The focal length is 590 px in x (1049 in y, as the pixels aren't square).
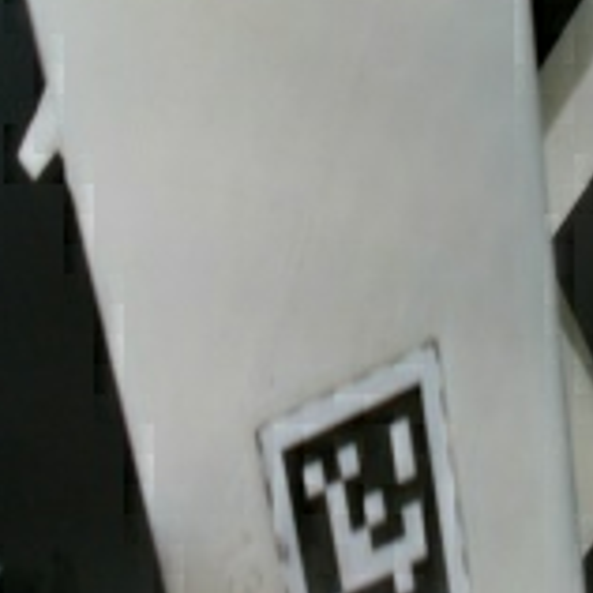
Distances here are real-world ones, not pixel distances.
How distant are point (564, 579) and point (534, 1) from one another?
17.7cm

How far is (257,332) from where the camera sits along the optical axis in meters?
0.08

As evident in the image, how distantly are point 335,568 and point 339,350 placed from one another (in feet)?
0.06

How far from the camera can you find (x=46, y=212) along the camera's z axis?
256 millimetres

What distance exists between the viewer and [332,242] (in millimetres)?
78

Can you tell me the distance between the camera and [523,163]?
0.247 feet

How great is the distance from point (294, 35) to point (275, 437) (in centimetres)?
3.1

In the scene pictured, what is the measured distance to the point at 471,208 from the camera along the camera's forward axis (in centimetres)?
7.7

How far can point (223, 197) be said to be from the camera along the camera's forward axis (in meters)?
0.08

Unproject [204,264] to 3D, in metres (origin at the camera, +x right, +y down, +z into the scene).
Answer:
(-0.012, -0.002, 0.079)

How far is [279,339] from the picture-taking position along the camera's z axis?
0.265ft

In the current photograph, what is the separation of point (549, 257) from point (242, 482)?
0.151ft

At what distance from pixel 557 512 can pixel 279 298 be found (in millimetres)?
45

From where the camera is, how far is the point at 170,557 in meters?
0.09

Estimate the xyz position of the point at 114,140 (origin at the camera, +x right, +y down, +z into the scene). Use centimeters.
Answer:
(-2.3, -1.1, 7.7)

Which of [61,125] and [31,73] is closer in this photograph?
[61,125]

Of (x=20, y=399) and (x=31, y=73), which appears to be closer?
(x=31, y=73)

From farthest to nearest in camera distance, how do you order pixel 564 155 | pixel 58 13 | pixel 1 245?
pixel 1 245
pixel 564 155
pixel 58 13

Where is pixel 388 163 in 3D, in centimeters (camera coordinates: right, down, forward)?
(1.2, -1.0, 7.6)

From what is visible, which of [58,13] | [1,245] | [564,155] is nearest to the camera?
[58,13]

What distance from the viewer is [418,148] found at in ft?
0.25

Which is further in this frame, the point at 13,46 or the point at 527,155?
the point at 13,46
